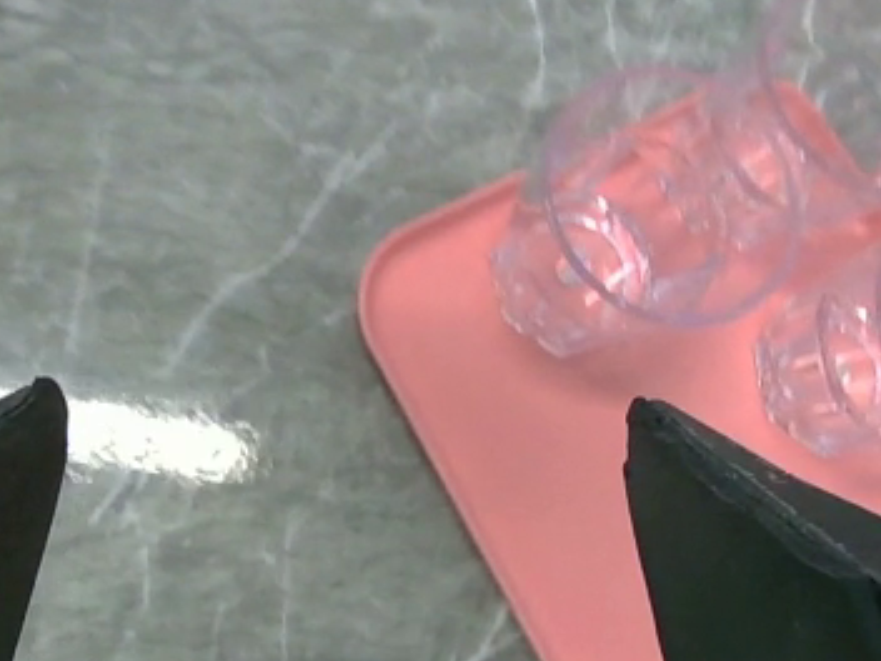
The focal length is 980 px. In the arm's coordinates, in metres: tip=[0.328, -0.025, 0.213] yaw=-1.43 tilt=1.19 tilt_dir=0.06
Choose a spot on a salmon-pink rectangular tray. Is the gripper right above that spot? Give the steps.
Salmon-pink rectangular tray: pixel (521, 429)
Going straight down, the gripper lands at: (255, 521)
Offset right in the picture ≈ 0.096 m
Offset up in the picture ≈ 0.036 m
Picture right, in the arm's axes = (cos(yaw), sin(yaw)) = (cos(-1.43), sin(-1.43)) = (0.140, -0.990)
Picture up, in the arm's axes = (-sin(yaw), cos(yaw)) = (0.990, 0.140)
Move = offset right · picture right + offset up · picture up = 0.096 · (0.140, -0.990) + 0.036 · (0.990, 0.140) = (0.049, -0.090) m
New position = tip + move = (0.328, -0.025) + (0.049, -0.090) = (0.377, -0.115) m
Length of the move = √(0.049² + (-0.090)²) = 0.102 m
Lined up (within 0.02 m)? 0.102 ≥ 0.02, so no
